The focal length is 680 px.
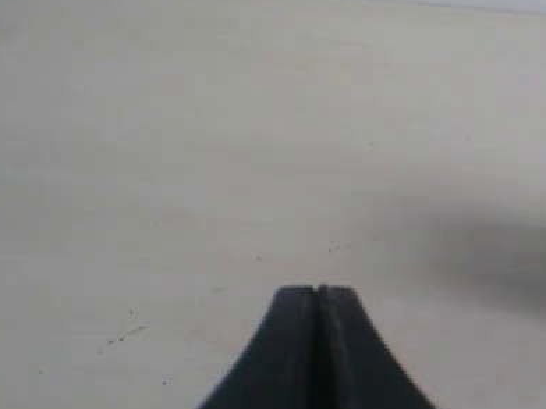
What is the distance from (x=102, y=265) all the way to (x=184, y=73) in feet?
0.688

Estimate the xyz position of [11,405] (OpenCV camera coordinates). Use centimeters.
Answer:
(-11.1, 8.5, 30.9)

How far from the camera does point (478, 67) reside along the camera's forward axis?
543mm

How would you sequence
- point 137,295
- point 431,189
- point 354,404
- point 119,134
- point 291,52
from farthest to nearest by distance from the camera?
point 291,52
point 119,134
point 431,189
point 137,295
point 354,404

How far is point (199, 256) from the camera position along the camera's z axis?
375 mm

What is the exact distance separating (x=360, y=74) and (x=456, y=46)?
0.339 feet

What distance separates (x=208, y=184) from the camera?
16.59 inches

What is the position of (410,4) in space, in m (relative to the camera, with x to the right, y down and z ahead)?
(0.132, -0.192, 0.642)

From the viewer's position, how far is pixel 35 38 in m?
0.573

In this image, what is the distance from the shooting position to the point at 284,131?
0.468 metres

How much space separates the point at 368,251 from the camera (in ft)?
1.231

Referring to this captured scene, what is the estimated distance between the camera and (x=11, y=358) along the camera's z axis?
1.077ft

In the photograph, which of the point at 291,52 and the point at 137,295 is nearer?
the point at 137,295

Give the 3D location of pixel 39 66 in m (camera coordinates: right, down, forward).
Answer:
(-0.180, -0.108, 0.538)

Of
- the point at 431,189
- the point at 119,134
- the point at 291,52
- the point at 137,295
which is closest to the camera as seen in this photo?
the point at 137,295

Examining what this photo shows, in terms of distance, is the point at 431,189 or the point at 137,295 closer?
the point at 137,295

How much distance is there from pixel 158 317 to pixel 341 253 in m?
0.102

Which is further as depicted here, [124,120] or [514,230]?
[124,120]

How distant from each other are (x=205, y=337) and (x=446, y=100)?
27.1cm

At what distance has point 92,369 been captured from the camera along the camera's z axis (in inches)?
12.66

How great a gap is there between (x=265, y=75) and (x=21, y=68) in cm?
18.5

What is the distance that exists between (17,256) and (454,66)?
1.171 feet

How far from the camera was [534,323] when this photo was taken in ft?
1.093
